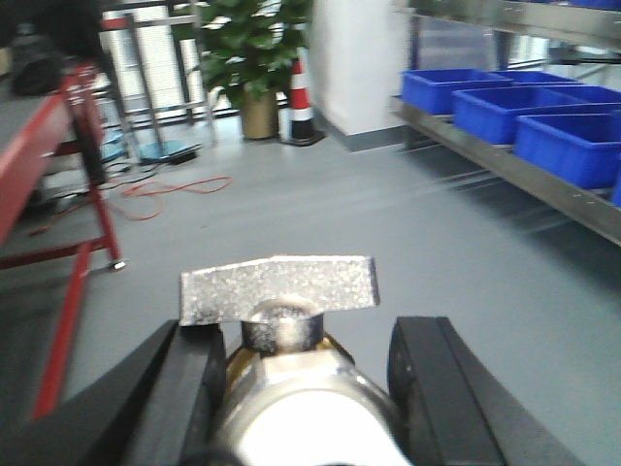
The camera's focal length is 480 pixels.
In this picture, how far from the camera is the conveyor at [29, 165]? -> 111.8 cm
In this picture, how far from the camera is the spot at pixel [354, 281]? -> 12.7 cm
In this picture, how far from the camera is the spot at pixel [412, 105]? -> 255.9 cm
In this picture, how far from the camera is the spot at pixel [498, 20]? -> 187.7 cm
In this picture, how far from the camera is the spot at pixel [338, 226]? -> 220.9 cm
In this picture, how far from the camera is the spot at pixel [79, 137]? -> 172.2 cm
